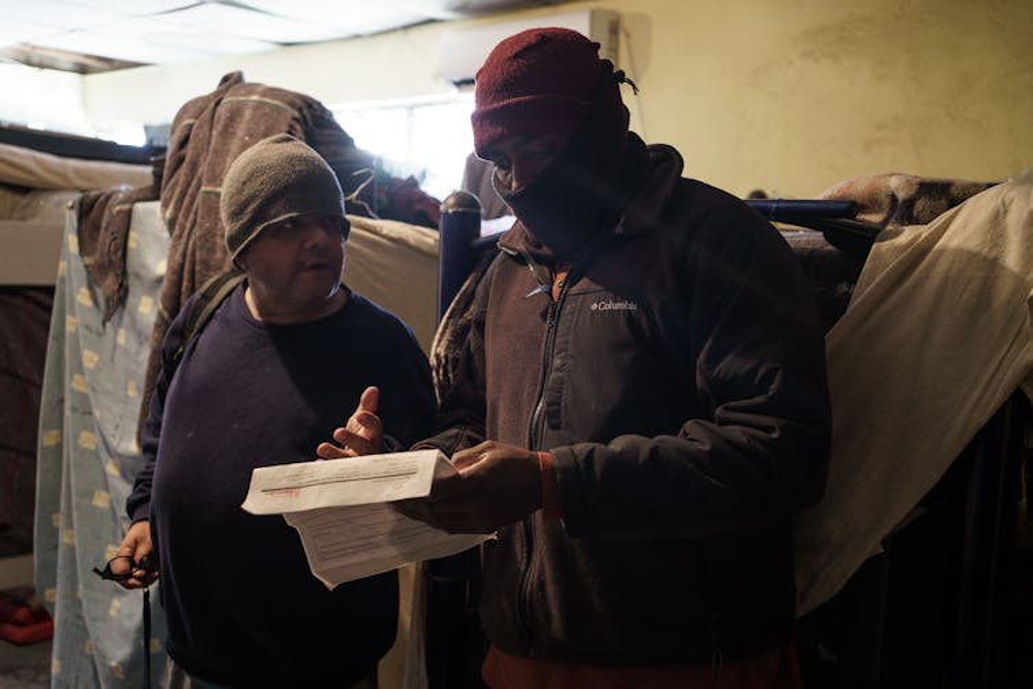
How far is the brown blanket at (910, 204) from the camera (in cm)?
135.3
